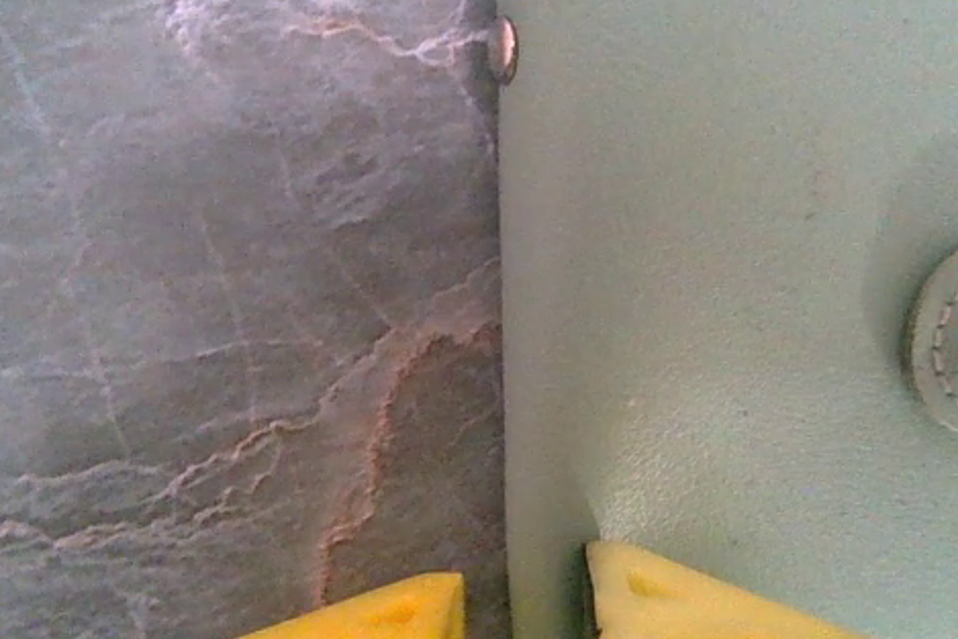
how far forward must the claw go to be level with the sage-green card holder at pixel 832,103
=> 1.5 centimeters.
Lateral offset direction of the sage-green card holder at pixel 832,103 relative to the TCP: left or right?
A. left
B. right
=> B
